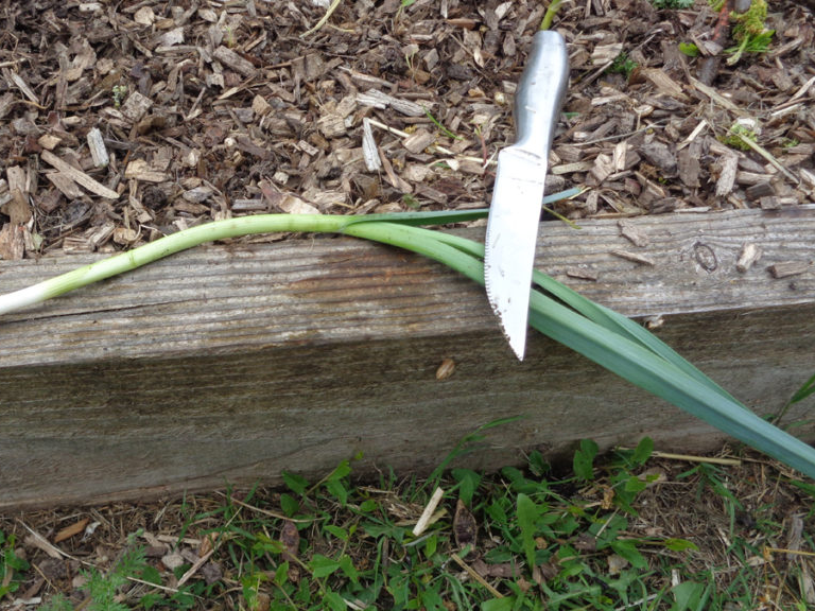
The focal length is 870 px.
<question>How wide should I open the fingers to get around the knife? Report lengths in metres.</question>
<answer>roughly 0.03 m</answer>
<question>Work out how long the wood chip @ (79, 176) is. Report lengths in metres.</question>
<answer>roughly 0.07 m</answer>
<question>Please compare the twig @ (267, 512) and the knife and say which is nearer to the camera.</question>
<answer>the knife</answer>
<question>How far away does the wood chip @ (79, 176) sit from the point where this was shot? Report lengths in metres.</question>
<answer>roughly 0.68 m</answer>
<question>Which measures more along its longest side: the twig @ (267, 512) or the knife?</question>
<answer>the knife</answer>
